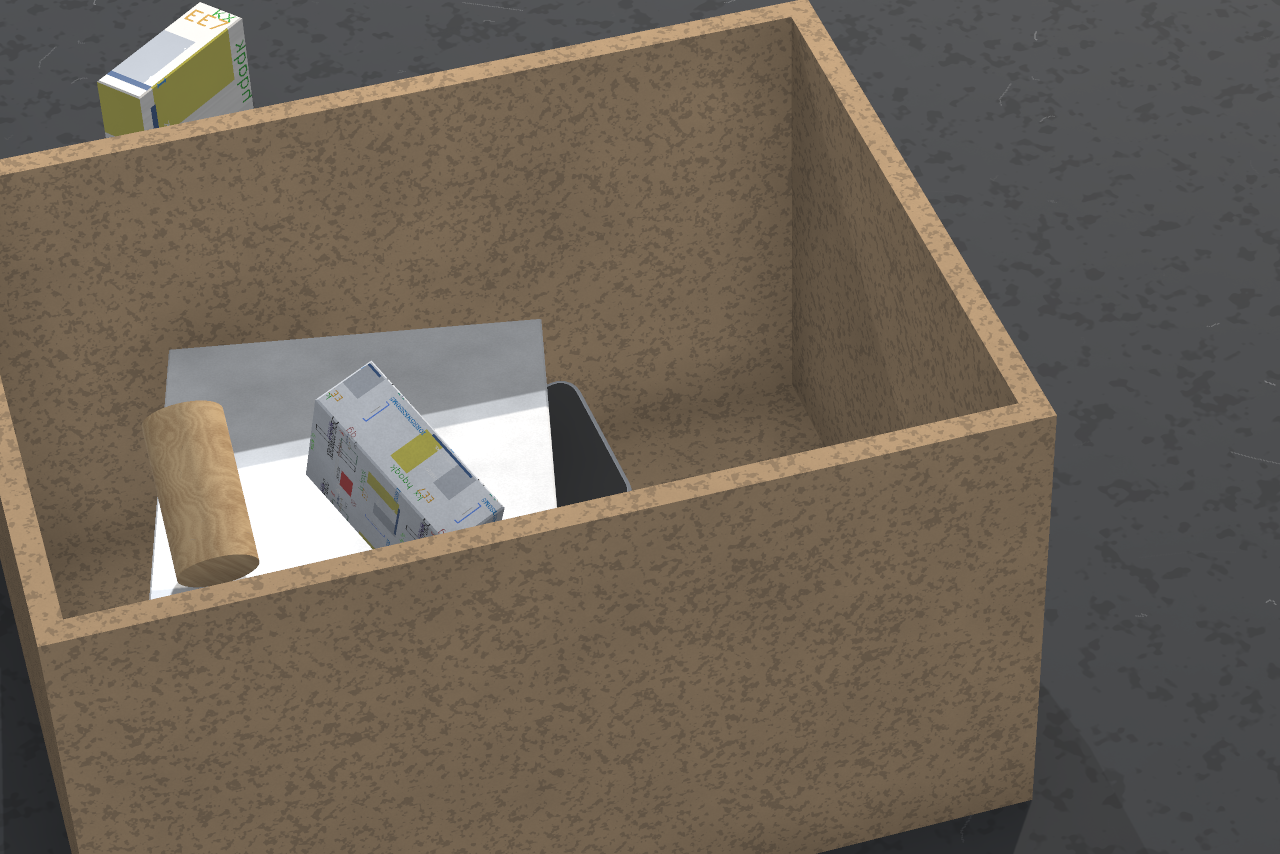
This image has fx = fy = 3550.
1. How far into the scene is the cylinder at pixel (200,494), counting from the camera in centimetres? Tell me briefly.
141 cm.
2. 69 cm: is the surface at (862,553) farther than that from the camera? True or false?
true
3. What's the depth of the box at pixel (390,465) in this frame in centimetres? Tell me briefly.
Around 136 cm.
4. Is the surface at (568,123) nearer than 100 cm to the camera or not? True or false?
false
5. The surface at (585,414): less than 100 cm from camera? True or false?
false
